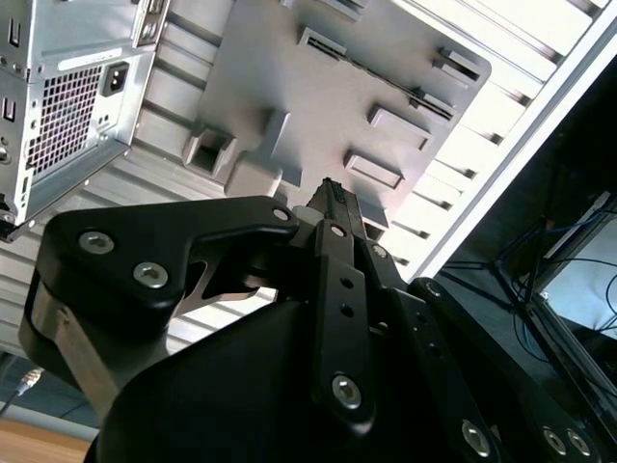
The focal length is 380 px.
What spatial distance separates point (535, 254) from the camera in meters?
1.14

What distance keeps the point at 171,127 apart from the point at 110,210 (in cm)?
30.3

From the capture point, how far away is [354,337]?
0.08 m

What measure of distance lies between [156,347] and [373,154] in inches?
12.45

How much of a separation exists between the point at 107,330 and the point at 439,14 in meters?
0.34

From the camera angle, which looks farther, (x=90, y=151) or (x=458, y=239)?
(x=458, y=239)

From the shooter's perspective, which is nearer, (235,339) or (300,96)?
(235,339)

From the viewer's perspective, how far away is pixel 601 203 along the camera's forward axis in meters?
1.04

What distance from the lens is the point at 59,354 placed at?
0.280 feet

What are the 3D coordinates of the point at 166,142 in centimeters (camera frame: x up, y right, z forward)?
(8.4, -13.7, 36.9)

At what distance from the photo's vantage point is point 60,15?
7.14 inches

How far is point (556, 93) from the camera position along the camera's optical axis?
0.34 metres

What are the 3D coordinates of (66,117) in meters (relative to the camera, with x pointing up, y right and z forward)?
(0.075, -0.163, 0.255)

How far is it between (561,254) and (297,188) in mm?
1216

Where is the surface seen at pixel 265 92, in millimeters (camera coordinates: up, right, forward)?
(121, -37, 338)

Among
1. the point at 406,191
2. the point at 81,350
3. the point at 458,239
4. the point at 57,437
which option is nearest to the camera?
the point at 81,350

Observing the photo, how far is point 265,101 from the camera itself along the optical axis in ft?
1.12

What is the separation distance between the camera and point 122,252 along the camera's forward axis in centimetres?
7.8

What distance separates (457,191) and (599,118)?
1054 mm

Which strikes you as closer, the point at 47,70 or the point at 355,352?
the point at 355,352

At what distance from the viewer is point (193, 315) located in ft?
1.59

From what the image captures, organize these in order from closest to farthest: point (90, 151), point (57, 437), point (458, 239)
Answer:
point (90, 151) < point (458, 239) < point (57, 437)

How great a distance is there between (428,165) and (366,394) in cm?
33.2
